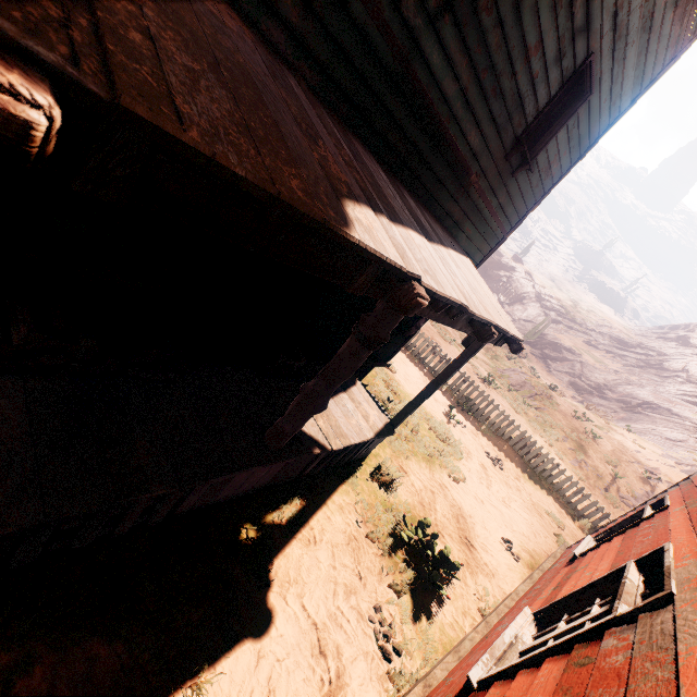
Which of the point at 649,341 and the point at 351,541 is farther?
the point at 649,341

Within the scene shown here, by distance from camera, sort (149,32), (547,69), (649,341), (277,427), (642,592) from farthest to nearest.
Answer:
(649,341)
(547,69)
(277,427)
(642,592)
(149,32)

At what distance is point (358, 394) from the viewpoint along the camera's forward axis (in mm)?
6738

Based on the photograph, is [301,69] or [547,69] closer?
[301,69]

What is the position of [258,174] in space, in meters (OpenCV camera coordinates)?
(-0.29, -0.57, 1.14)

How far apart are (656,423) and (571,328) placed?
23.8 metres

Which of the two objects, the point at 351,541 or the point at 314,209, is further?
the point at 351,541

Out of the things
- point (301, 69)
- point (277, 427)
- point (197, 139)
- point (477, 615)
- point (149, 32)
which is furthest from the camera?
point (477, 615)

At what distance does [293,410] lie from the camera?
155 inches

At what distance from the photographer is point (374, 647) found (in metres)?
4.16

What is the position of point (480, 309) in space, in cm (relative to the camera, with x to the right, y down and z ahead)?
(135, -39, 354)

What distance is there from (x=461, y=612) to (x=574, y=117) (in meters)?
8.31

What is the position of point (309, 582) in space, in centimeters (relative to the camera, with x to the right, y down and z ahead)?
(-47, 286, 427)

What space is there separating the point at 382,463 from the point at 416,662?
9.65ft

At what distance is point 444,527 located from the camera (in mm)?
6992

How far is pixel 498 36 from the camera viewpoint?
3.90 meters

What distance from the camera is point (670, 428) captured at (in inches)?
1164

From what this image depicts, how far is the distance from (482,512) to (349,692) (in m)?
5.84

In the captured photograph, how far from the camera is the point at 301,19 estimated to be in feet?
9.12

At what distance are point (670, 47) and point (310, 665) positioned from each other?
10459 mm

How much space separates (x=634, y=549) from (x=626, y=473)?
1868 cm

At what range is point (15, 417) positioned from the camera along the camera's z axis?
270 cm

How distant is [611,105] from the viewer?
243 inches
